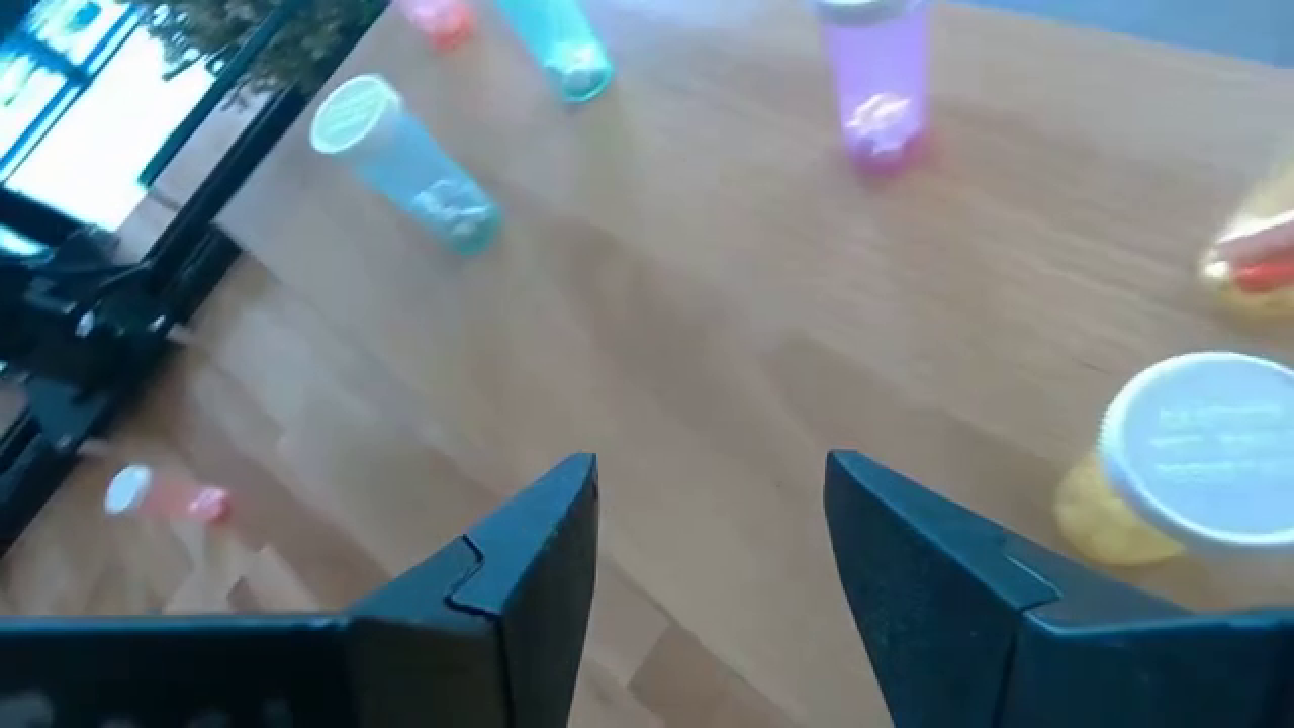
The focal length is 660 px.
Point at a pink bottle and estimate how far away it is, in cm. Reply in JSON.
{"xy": [874, 29], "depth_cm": 14.1}
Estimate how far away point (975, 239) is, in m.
0.171
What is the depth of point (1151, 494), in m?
0.087
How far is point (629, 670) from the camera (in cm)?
16.4
